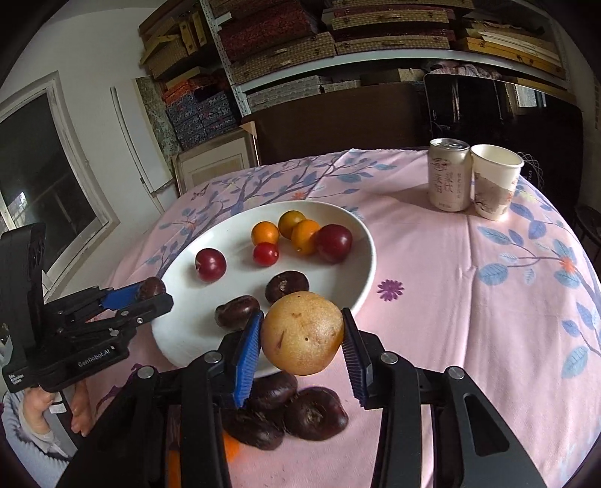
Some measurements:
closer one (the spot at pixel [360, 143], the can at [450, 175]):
The can at [450, 175].
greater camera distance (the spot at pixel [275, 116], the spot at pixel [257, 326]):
The spot at pixel [275, 116].
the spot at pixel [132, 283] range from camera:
343 mm.
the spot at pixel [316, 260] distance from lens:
257 mm.
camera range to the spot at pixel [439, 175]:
242 mm.
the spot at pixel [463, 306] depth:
165 mm.
